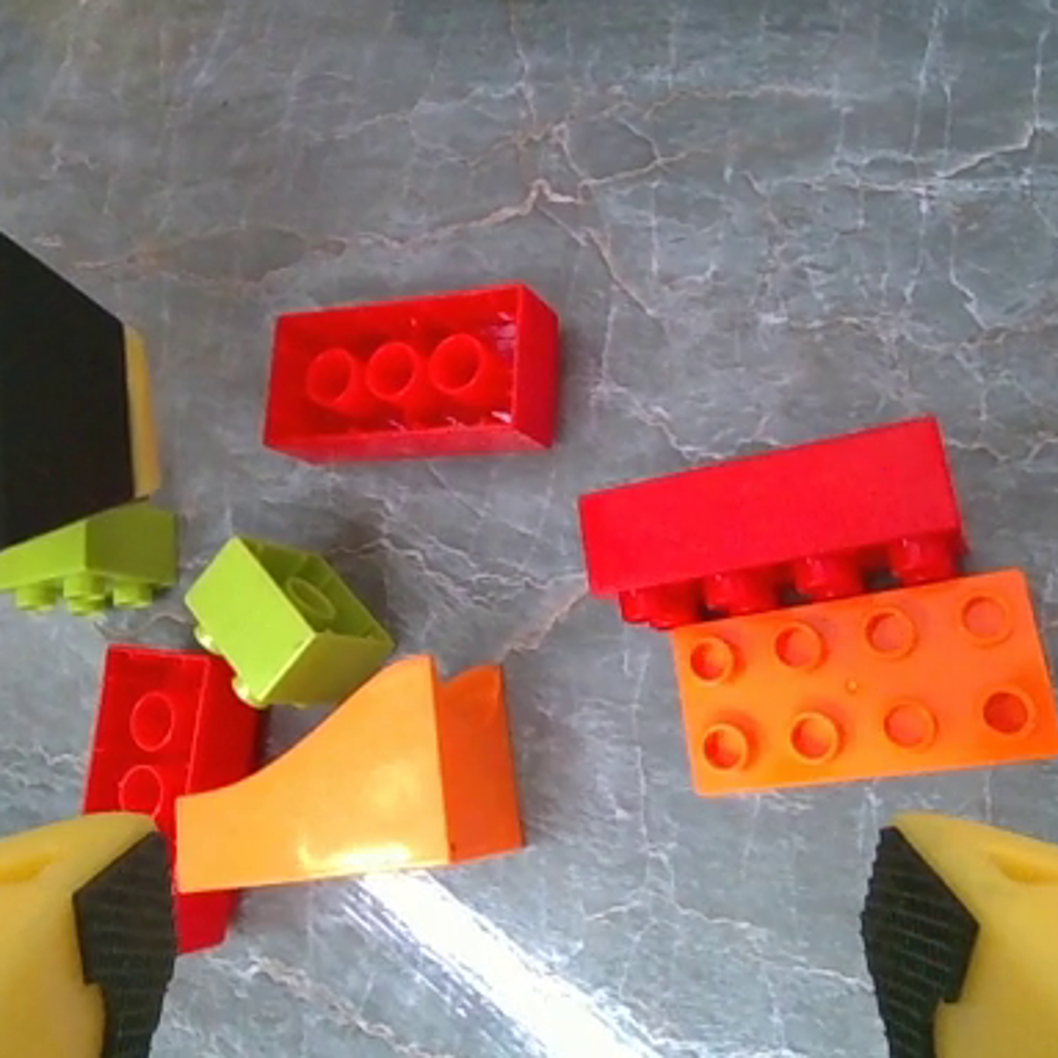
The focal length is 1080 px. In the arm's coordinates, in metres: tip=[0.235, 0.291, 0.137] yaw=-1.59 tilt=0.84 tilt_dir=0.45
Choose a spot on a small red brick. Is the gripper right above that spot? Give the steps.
Small red brick: at (158, 727)
Spot straight below the gripper: (815, 810)
Offset right in the image: about -0.142 m
Offset up in the image: about 0.015 m
Image right, in the arm's axes = (cos(yaw), sin(yaw)) = (cos(-1.59), sin(-1.59)) = (-0.019, -1.000)
Image up, in the arm's axes = (-sin(yaw), cos(yaw)) = (1.000, -0.019)
Move = offset right * image right + offset up * image up = -0.142 * (-0.019, -1.000) + 0.015 * (1.000, -0.019) = (0.018, 0.142) m
Goal = tip + move = (0.235, 0.291) + (0.018, 0.142) = (0.253, 0.433) m
Length of the move = sqrt(0.018^2 + 0.142^2) = 0.143 m
Lined up (within 0.02 m)? 0.143 >= 0.02, so no
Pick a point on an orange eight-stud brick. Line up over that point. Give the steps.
Orange eight-stud brick: at (868, 683)
Spot straight below the gripper: (815, 810)
Offset right in the image: about 0.013 m
Offset up in the image: about 0.021 m
Image right, in the arm's axes = (cos(yaw), sin(yaw)) = (cos(-1.59), sin(-1.59)) = (-0.019, -1.000)
Image up, in the arm's axes = (-sin(yaw), cos(yaw)) = (1.000, -0.019)
Move = offset right * image right + offset up * image up = 0.013 * (-0.019, -1.000) + 0.021 * (1.000, -0.019) = (0.021, -0.013) m
Goal = tip + move = (0.235, 0.291) + (0.021, -0.013) = (0.256, 0.278) m
Length of the move = sqrt(0.021^2 + (-0.013)^2) = 0.025 m
Lined up already (within 0.02 m)? 0.025 >= 0.02, so no
